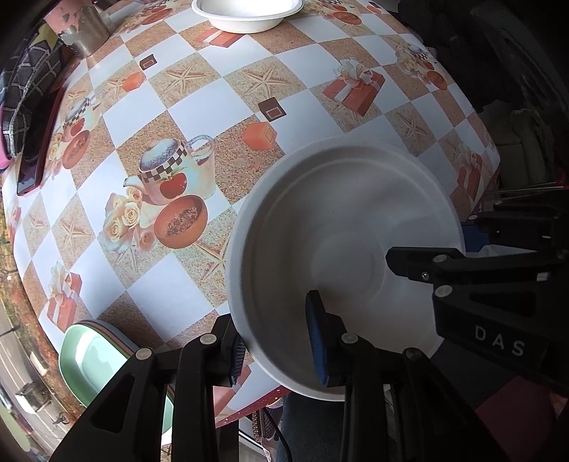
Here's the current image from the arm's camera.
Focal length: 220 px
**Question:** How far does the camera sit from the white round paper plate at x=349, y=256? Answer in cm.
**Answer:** About 13.4 cm.

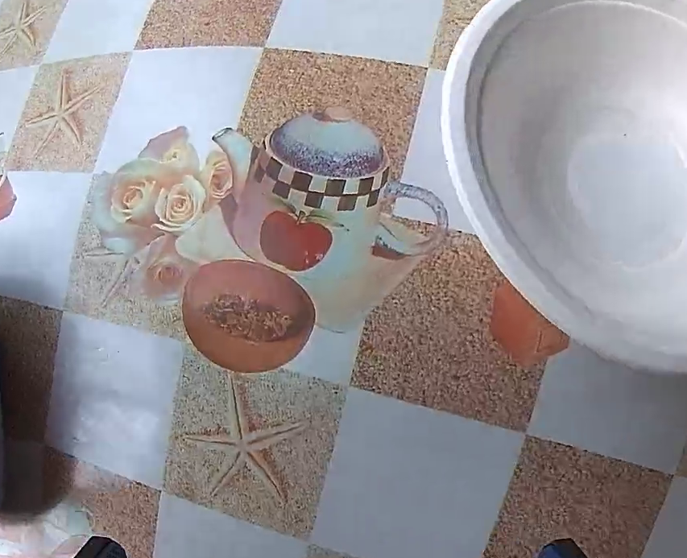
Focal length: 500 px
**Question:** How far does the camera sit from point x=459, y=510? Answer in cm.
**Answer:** About 16.7 cm.

